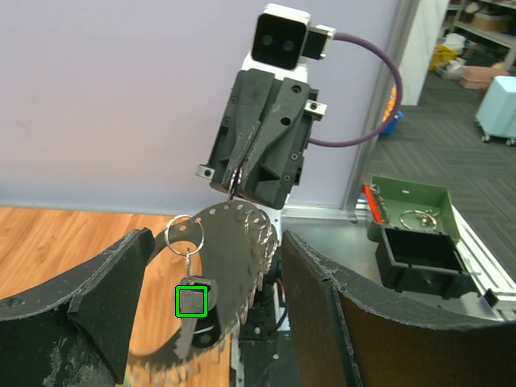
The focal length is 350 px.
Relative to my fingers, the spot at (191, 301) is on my left.
